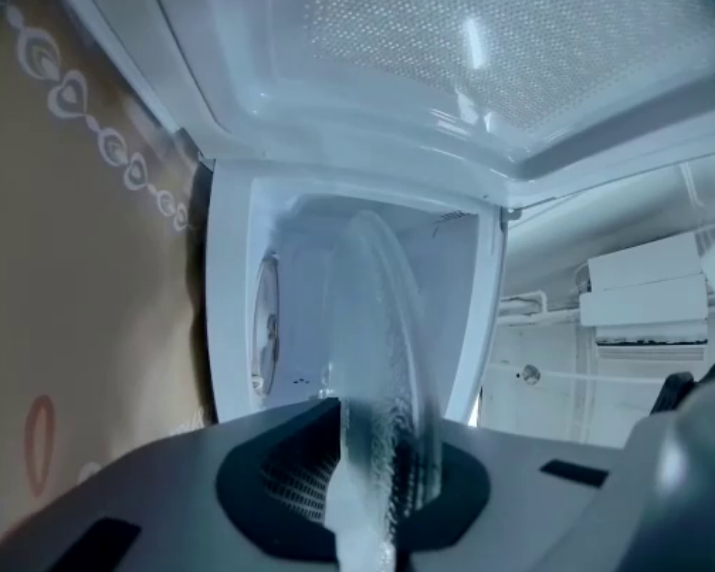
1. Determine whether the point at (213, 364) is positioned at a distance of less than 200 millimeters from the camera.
yes
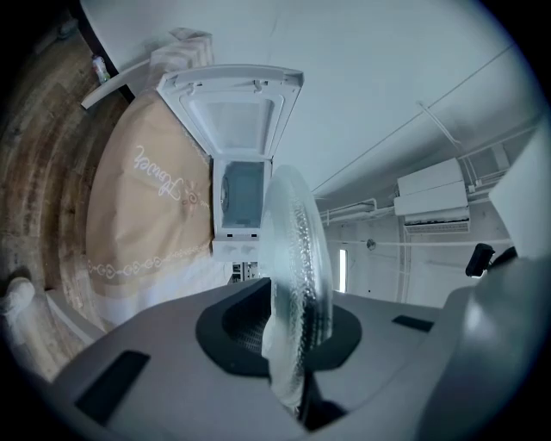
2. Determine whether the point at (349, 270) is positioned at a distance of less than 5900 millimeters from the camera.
yes
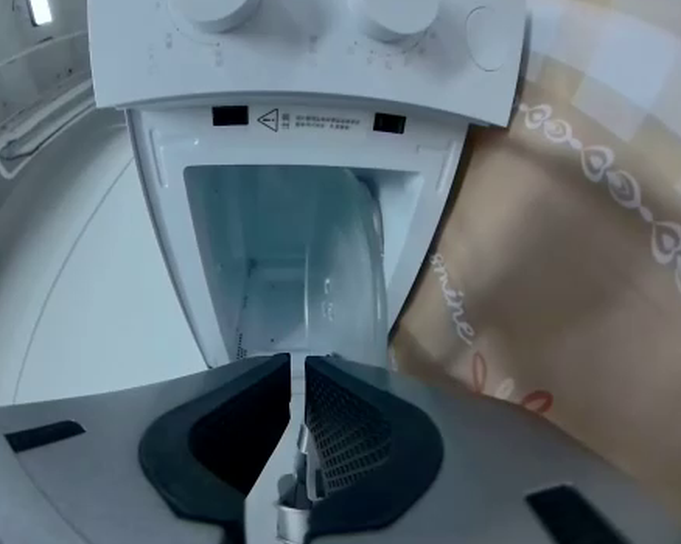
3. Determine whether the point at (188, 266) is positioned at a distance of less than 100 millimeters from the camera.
no
